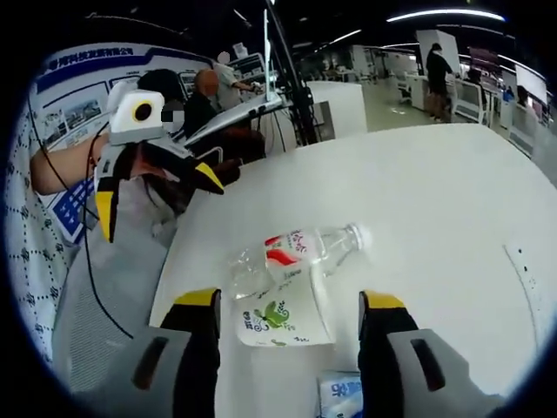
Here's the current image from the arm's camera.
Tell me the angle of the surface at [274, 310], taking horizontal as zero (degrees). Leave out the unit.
16
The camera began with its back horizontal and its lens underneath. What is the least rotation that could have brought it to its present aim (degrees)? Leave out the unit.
51
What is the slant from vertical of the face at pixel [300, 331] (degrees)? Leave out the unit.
36
